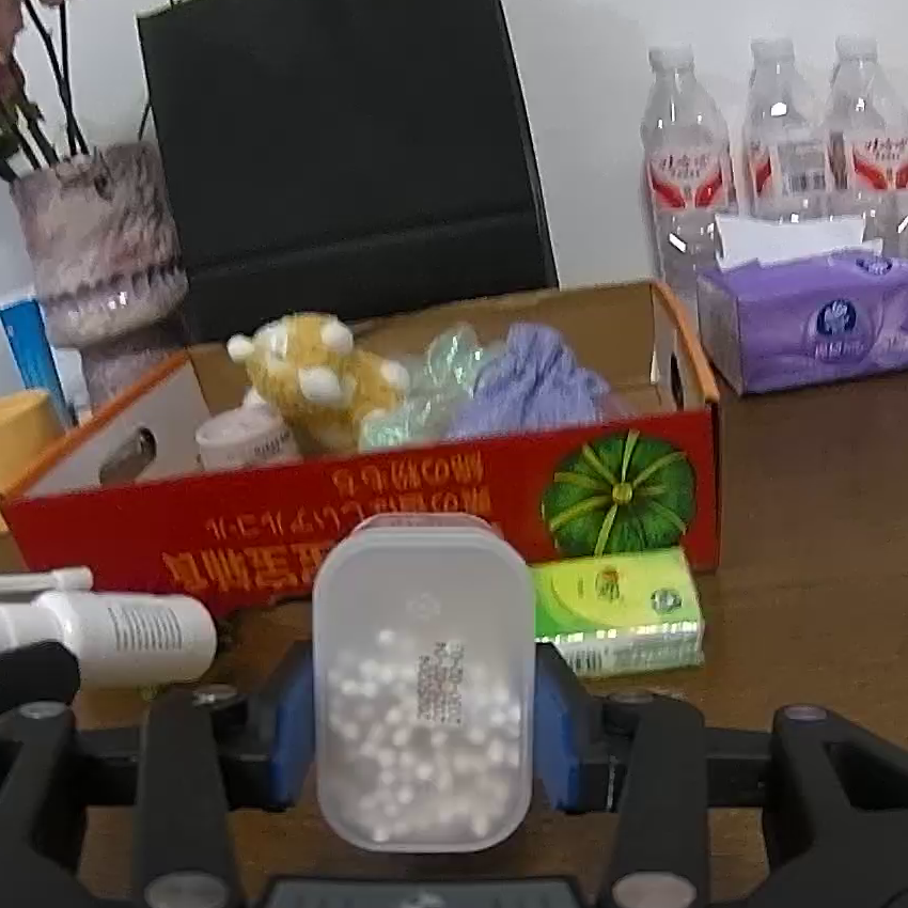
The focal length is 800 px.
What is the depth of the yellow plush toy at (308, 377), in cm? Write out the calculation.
Real size ≈ 5.7 cm
Edges: (282, 415), (346, 326)
Size in the image = sqrt((346 - 282)^2 + (415 - 326)^2) = 110 px
Distance from the camera = focal length * real size / size in the image = 800 * 5.7 / 110 = 41.5 cm
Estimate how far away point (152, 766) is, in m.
0.077
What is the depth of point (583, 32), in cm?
52.9
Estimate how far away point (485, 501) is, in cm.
30.2
